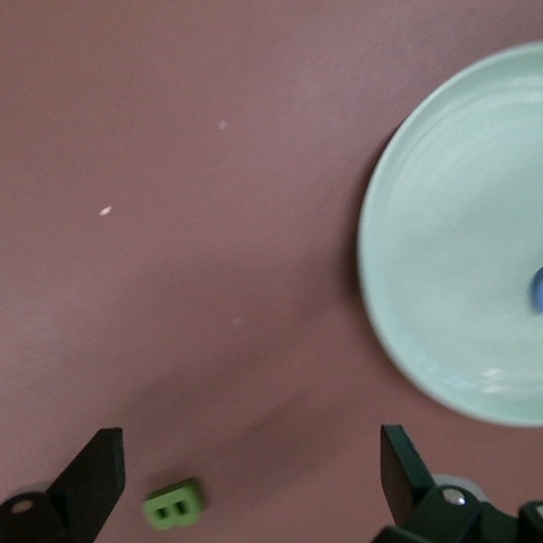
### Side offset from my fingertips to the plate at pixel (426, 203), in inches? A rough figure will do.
4 inches to the right.

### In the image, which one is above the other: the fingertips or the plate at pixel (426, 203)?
The plate at pixel (426, 203).

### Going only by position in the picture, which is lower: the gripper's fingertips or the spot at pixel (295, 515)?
The spot at pixel (295, 515).

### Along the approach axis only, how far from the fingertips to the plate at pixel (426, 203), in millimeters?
91 millimeters.

